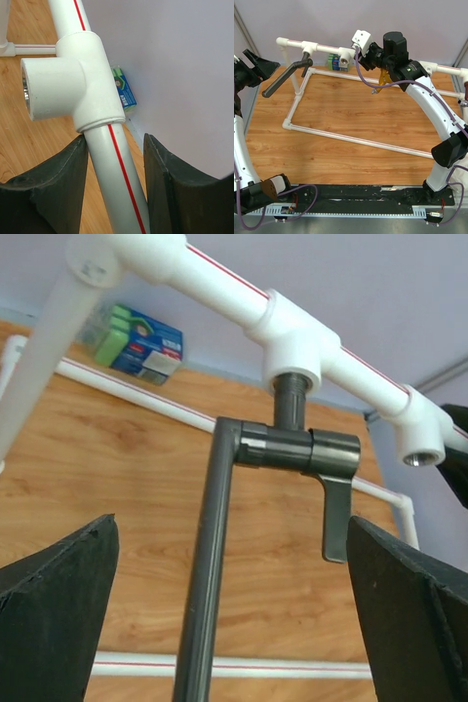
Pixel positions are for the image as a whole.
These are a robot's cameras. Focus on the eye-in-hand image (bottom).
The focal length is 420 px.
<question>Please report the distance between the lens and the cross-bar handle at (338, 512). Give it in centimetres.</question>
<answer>24.4 cm</answer>
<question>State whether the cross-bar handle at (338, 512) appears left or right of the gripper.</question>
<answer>right</answer>
